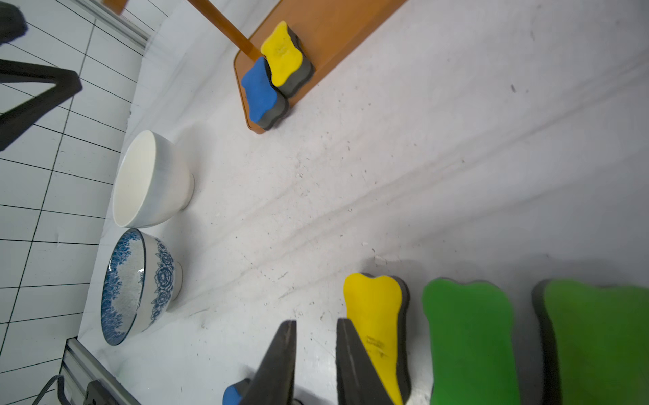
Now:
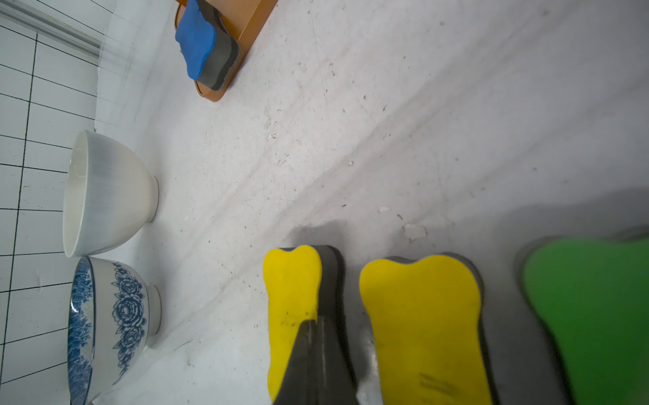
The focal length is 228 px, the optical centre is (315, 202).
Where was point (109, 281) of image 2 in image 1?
[154, 252]
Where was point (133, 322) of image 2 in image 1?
[166, 287]
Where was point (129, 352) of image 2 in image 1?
[159, 309]
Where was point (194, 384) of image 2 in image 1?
[205, 342]
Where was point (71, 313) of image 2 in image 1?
[108, 271]
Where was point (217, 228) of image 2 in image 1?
[245, 229]
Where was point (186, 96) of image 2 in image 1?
[232, 119]
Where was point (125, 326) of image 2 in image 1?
[161, 288]
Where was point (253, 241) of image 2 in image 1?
[273, 244]
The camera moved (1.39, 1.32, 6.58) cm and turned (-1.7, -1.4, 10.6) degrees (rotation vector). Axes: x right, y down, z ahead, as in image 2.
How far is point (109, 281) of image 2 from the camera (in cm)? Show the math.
Match in image 1: (154, 252)
Lens distortion: small
Corrected for the turn = (154, 252) rotated by (1.7, 1.4, -10.6) degrees = (174, 272)
Shift in x = 174 − 109 = 65 px
Pixels from centre = 174 − 315 = -141 px
Depth = (focal length × move right − pixels from centre × move ahead) ÷ shift = (228 × 1.39 − (-141) × 6.58) ÷ 65 = (316.92 − (-927.78)) ÷ 65 = 1244.7 ÷ 65 = 19.1 cm
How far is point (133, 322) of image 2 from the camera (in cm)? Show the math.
Match in image 1: (166, 287)
Lens distortion: small, but non-square pixels can throw off triangulation
Depth ≈ 19.5 cm
